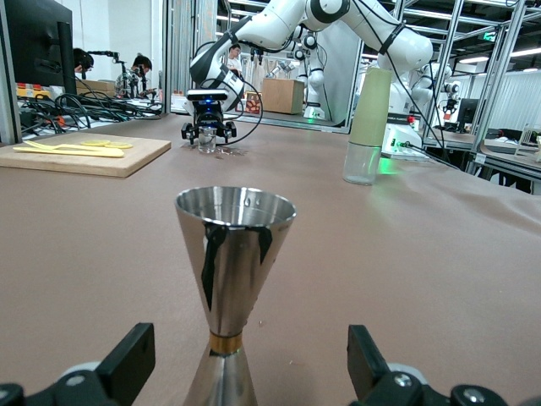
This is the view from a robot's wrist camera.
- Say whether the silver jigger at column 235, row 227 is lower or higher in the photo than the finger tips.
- higher
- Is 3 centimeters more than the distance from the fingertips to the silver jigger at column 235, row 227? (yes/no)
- no
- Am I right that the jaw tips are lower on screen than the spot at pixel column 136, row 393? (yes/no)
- no
